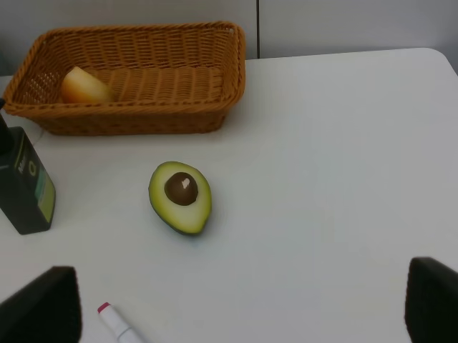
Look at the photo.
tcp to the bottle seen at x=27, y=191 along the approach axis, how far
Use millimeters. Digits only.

288

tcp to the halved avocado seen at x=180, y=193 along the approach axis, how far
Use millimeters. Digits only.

301

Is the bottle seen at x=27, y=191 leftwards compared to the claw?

Yes.

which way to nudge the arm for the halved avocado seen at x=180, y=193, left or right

left

